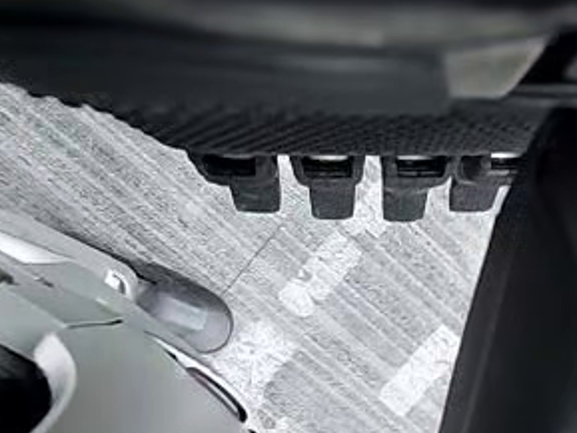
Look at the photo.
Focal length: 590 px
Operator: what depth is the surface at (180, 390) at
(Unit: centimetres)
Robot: approx. 11.3 cm
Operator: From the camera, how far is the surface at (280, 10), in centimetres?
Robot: approx. 4.7 cm
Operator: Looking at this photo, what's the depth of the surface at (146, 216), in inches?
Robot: approx. 24.5 in
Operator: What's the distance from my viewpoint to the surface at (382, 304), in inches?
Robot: approx. 25.3 in
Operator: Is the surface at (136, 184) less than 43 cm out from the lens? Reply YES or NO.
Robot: NO
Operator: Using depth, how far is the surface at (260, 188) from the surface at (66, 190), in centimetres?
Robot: approx. 53.9 cm
